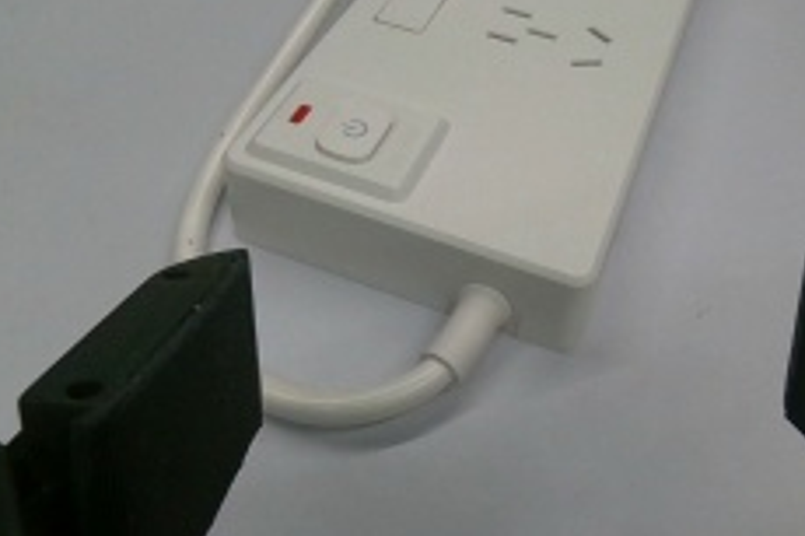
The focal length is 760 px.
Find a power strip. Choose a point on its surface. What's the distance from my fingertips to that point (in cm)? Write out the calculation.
Where the fingertips would meet: at (544, 304), depth ≈ 11.2 cm
Power strip: at (432, 159), depth ≈ 17.2 cm
Forward = object depth - fingertip depth = 17.2 - 11.2 = 6.0 cm
Right of the fingertips ≈ -2.0 cm
Down from the fingertips ≈ -3.2 cm
Total distance = √(forward² + right² + down²) = √(6.0² + (-2.0)² + (-3.2)²) = 7.1 cm
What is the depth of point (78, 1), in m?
0.235
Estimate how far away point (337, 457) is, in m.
0.153
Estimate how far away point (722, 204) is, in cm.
20.4
